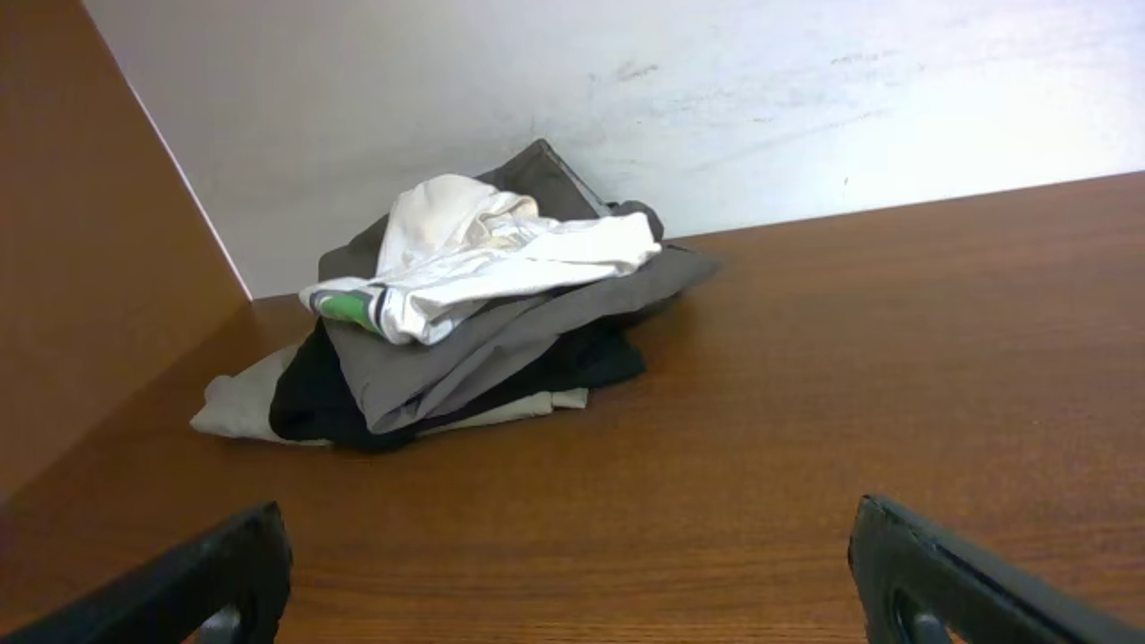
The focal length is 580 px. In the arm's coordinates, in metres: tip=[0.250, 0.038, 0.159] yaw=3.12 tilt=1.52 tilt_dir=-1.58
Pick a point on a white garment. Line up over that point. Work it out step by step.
White garment: pixel (501, 260)
Where the gripper would land: below the image
Offset right in the image: about -0.058 m
Offset up in the image: about 0.273 m
Image right, in the arm's axes = (cos(yaw), sin(yaw)) = (cos(3.12), sin(3.12)) = (-1.000, 0.022)
Image up, in the arm's axes = (-sin(yaw), cos(yaw)) = (-0.022, -1.000)
Move = offset right * image right + offset up * image up = -0.058 * (-1.000, 0.022) + 0.273 * (-0.022, -1.000) = (0.052, -0.274) m
New position = tip + move = (0.250, 0.038) + (0.052, -0.274) = (0.302, -0.236) m
Length of the move = sqrt(0.052^2 + (-0.274)^2) = 0.279 m
Lined up to begin with (within 0.02 m)? 0.279 >= 0.02, so no
